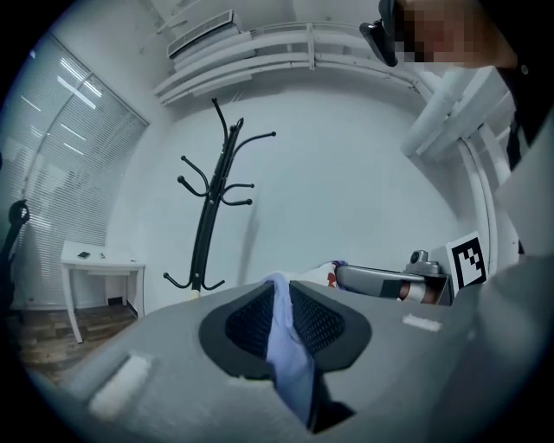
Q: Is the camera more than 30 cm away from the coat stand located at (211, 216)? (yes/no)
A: Yes
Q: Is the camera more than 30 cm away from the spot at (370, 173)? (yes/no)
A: Yes
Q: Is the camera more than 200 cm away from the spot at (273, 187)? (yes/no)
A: No
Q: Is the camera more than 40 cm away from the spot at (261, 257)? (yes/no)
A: Yes
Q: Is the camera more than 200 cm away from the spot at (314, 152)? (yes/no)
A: No
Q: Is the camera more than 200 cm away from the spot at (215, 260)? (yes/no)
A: No
